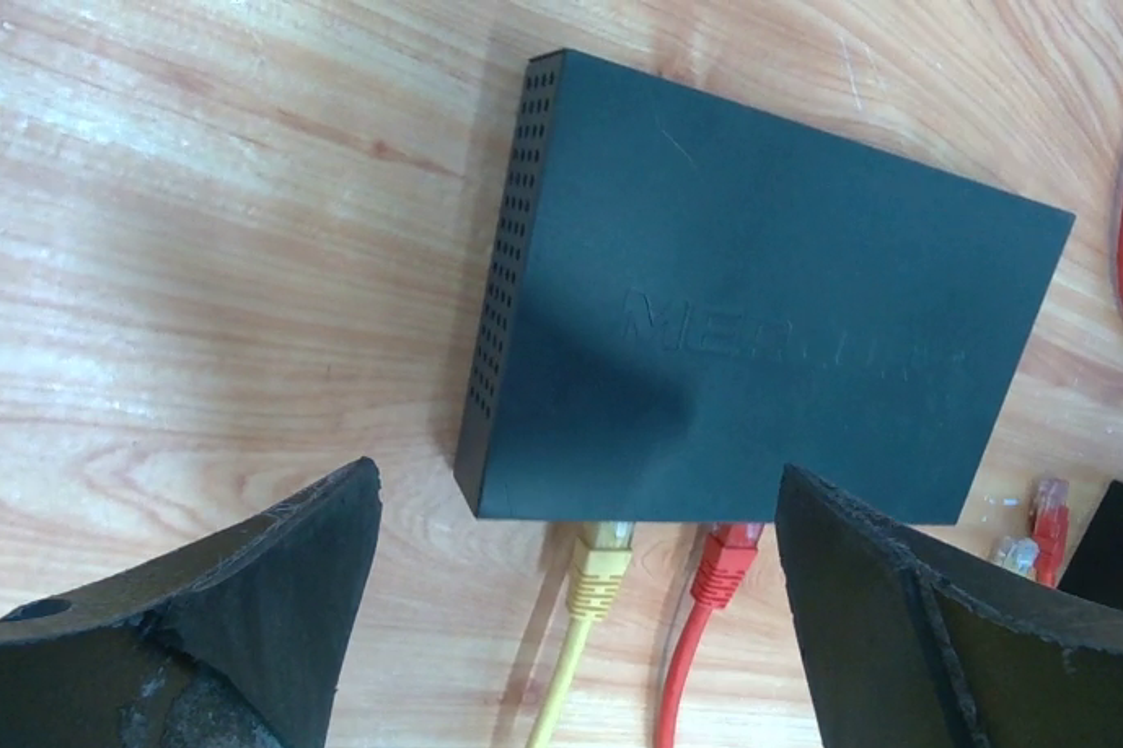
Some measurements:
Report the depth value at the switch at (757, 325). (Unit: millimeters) Approximately 169 millimeters.
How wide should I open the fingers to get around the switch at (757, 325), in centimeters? About 9.7 centimeters.
